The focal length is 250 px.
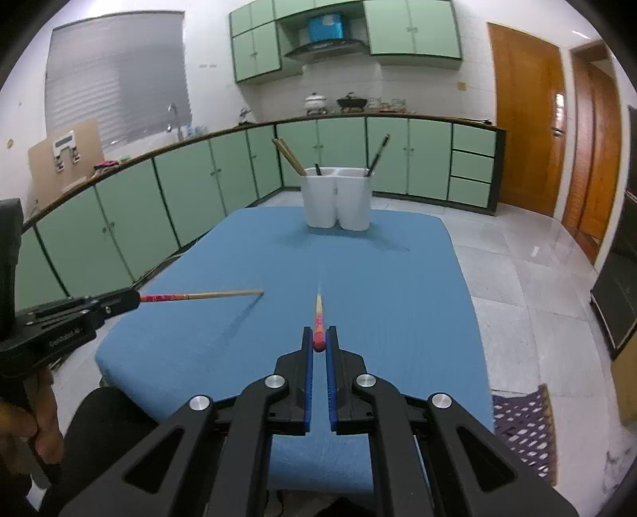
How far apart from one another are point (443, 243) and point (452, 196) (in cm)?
173.8

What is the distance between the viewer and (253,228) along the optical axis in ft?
1.89

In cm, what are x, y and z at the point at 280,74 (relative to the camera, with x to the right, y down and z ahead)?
(-42.1, -217.5, 202.2)

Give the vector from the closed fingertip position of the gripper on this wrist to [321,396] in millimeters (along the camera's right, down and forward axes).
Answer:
(2, 94, 101)

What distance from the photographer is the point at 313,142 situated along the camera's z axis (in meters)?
2.09

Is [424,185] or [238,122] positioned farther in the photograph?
[238,122]

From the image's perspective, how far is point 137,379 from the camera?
24.2cm

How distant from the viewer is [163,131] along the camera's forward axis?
1.57 m

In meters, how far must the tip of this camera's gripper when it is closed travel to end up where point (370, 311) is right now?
0.21

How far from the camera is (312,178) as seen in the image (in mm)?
466

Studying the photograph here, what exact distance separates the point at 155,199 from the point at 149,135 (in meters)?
0.82

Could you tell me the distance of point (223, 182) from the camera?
175.9 centimetres

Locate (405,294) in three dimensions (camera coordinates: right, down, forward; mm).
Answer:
(127, 35, 344)

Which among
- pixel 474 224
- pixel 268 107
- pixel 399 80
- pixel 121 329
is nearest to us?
pixel 121 329

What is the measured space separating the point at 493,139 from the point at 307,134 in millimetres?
1671

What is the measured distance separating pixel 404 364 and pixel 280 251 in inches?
12.45

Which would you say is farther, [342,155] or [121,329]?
[342,155]

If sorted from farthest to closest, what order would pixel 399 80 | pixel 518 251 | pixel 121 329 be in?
pixel 399 80 > pixel 518 251 > pixel 121 329

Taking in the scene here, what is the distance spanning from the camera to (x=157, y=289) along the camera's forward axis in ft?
1.33

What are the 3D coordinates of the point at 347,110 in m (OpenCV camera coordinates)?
(0.286, -1.578, 2.017)

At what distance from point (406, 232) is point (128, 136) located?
214.1cm

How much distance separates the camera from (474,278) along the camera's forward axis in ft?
3.65

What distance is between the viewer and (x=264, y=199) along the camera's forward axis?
7.529 ft

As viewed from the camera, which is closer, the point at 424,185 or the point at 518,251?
the point at 518,251

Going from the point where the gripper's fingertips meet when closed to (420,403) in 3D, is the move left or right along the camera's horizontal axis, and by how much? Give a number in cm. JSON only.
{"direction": "right", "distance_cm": 3.2}

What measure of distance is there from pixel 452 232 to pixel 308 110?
1.81 meters

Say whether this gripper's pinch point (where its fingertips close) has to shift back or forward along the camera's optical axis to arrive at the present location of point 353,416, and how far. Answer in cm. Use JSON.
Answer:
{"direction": "back", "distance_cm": 6.7}
